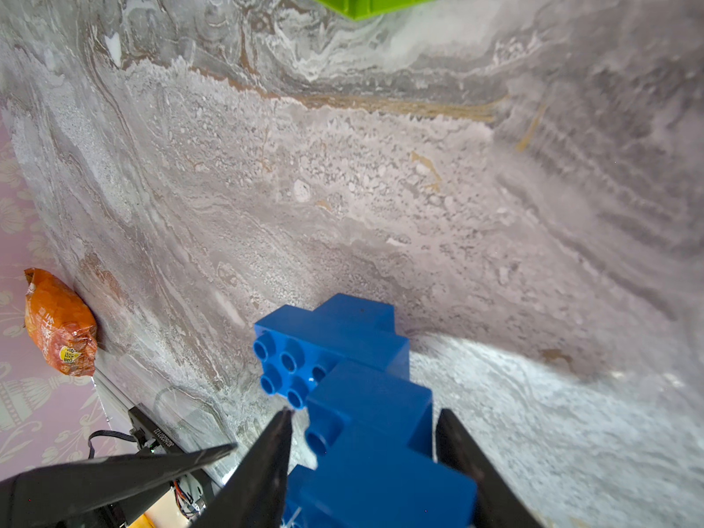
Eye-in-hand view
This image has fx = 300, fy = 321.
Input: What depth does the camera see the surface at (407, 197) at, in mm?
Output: 113mm.
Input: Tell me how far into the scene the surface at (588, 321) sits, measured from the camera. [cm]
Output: 9.1cm.
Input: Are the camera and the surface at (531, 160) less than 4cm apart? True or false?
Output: False.
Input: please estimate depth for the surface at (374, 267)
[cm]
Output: 13.2cm.
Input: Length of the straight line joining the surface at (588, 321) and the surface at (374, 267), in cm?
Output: 7.8cm.
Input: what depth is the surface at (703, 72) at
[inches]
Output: 2.5in.
